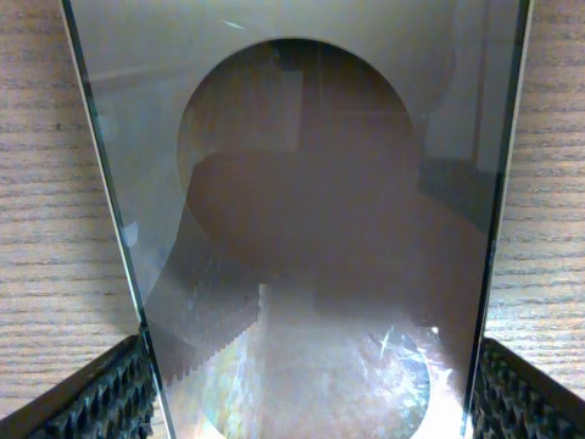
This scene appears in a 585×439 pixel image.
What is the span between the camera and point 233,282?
94 millimetres

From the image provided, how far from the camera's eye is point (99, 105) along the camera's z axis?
3.26 inches

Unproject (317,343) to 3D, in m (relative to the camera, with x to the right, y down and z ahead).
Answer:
(0.006, 0.031, 0.098)

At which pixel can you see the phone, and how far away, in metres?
(318, 220), 0.088 metres

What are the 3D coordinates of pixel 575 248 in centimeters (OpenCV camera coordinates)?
(6.9, 0.7, 9.1)

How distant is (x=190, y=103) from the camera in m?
0.081

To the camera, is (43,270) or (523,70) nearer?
(523,70)

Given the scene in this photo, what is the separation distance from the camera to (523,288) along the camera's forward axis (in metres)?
0.095

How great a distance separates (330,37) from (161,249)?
0.059 metres

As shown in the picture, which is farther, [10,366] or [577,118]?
[10,366]

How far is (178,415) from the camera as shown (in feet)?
0.353

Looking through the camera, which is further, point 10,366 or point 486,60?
point 10,366

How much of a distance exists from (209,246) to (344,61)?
0.049 meters

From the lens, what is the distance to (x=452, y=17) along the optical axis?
0.073m

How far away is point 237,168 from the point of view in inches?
3.34

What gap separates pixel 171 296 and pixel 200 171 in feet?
0.105

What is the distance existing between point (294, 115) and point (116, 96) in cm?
3.6

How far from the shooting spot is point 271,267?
0.303 feet
